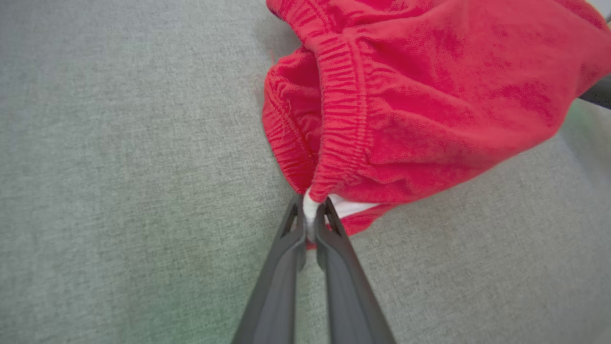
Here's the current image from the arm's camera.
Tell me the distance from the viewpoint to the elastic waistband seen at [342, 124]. roughly 8.5 cm
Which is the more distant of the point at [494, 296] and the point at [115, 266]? the point at [494, 296]
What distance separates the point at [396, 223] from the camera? roughly 11.8 cm
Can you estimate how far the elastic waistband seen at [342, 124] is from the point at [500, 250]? roughly 12.3 cm
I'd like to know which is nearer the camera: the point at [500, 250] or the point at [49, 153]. the point at [49, 153]
